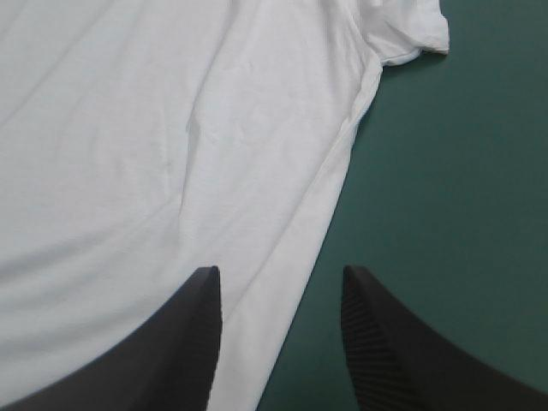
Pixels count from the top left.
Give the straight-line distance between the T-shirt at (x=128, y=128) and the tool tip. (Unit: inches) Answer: 10.7 in.
